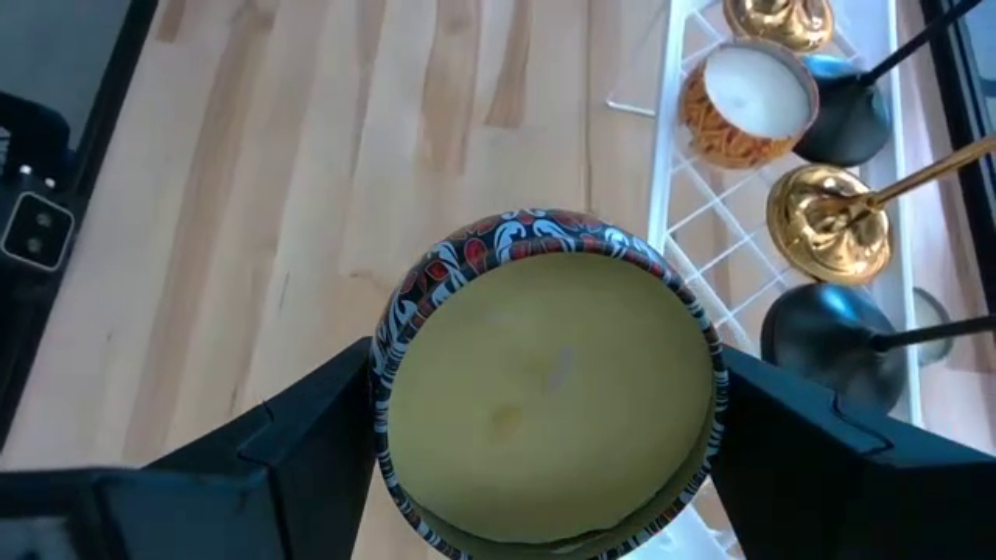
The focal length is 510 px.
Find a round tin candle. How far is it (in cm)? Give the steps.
Position in the image: (547, 381)
Opposite edges: (372, 384), (727, 384)
Apparent size = 727 − 372 = 355 px
True size ≈ 6.1 cm
Distance = focal length × true size / apparent size = 510 × 6.1 / 355 = 8.8 cm
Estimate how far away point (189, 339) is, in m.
0.354
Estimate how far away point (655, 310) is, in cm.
8.8
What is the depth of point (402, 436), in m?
0.088
